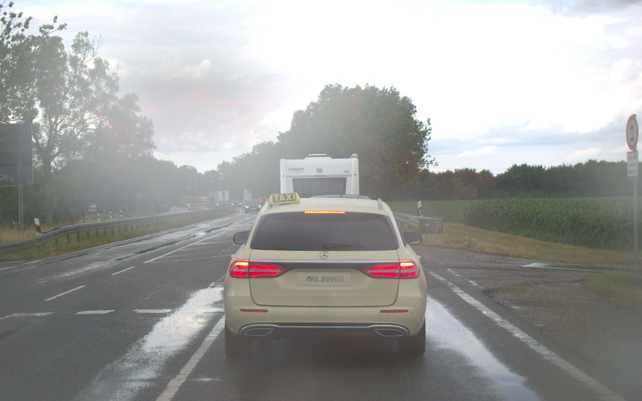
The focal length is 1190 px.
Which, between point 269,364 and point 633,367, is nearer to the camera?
point 269,364

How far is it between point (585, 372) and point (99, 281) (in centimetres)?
1350

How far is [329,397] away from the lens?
862 cm

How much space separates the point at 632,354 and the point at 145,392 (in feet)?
17.2

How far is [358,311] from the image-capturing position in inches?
387

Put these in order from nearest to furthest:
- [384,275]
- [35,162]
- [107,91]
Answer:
[384,275], [35,162], [107,91]

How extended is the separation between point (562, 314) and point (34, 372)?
7.66 metres

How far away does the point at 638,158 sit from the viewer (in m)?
20.2

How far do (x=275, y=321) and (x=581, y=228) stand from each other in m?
39.7

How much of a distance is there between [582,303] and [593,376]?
302 inches

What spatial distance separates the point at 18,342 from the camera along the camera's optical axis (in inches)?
487

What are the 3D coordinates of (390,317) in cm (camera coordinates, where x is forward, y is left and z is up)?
(986, -57, -97)

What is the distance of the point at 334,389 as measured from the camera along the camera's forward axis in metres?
9.31

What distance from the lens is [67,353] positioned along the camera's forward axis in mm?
11308

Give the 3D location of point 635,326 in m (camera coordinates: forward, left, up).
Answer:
(14.42, -3.82, -1.51)

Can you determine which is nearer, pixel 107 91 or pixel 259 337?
pixel 259 337

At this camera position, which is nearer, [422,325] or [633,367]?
[422,325]

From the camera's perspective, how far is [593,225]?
4553cm

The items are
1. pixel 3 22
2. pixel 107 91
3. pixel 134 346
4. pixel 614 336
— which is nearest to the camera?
pixel 134 346

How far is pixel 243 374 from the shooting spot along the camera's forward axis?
32.1 feet

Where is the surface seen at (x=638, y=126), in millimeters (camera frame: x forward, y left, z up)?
(20376, -5443, 1255)

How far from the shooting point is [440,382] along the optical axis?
9523mm

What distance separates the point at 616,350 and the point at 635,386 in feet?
9.17
